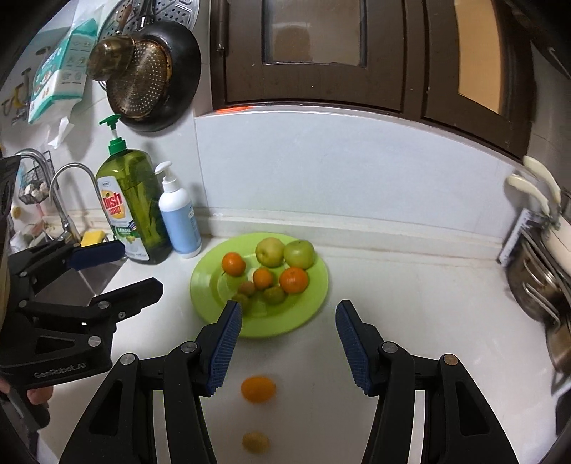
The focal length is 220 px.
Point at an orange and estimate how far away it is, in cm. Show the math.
Pixel: (294, 279)
Opposite edges: (279, 280), (308, 280)
Size in pixels = 308 − 279 = 29 px
Real size ≈ 4.3 cm
Depth = focal length × real size ÷ size in pixels = 220 × 4.3 ÷ 29 = 32.6 cm
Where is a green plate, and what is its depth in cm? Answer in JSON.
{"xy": [213, 287], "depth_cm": 33.7}
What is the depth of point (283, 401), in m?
0.209
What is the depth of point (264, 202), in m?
0.412
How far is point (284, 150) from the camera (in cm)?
34.4
